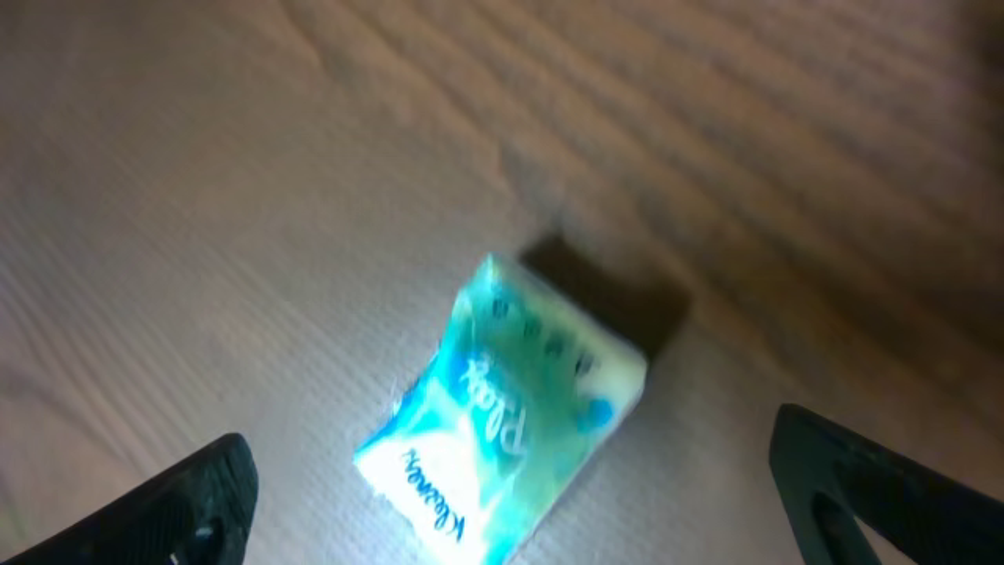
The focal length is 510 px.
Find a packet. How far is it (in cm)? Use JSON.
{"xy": [524, 393], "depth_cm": 12.6}
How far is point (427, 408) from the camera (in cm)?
13.8
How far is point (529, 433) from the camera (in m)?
0.12
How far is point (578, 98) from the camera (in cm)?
15.4
